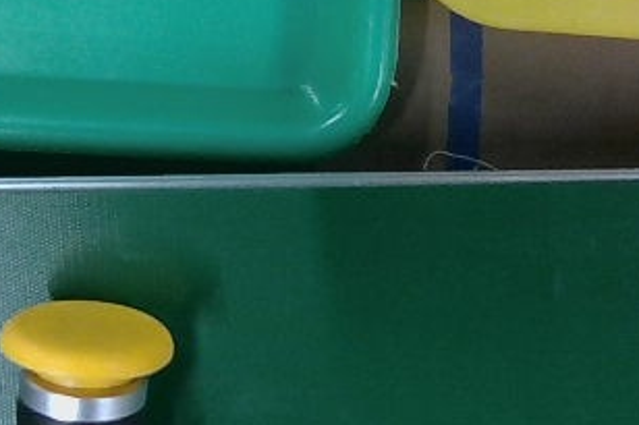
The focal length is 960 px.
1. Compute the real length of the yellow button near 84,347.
3.8cm.
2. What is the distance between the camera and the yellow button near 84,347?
21.2cm.
